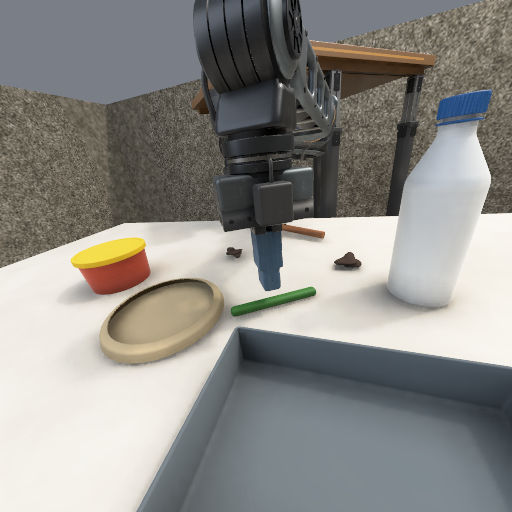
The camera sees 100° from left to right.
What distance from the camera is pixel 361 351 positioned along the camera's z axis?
0.534 ft

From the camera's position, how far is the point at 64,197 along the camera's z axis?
6.184ft

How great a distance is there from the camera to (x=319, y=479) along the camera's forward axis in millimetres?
128

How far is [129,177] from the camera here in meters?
2.488

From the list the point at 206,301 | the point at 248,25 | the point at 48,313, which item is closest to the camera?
the point at 248,25

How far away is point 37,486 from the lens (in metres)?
0.143

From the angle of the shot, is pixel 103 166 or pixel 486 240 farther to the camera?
pixel 103 166

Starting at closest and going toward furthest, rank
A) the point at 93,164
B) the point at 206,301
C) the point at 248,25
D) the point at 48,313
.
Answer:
1. the point at 248,25
2. the point at 206,301
3. the point at 48,313
4. the point at 93,164

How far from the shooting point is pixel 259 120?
172 mm

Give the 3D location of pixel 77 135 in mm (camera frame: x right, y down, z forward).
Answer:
(-1652, -1115, 1966)

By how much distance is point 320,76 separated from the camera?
10.59 inches

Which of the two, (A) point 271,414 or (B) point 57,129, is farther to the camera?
(B) point 57,129

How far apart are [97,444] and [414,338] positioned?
0.292m

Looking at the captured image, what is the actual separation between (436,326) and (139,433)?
0.295 metres

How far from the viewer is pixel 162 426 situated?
168mm

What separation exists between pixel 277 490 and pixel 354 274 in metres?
0.274

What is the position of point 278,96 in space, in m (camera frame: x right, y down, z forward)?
(0.018, -0.125, 0.167)

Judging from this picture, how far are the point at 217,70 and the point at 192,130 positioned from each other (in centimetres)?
223.7

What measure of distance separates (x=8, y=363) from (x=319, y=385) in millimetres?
347

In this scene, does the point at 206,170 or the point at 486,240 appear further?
the point at 206,170

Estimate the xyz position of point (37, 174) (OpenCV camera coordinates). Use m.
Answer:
(-1.755, -0.655, 1.707)

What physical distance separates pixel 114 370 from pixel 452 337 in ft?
1.129

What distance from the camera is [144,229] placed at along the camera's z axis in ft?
2.431
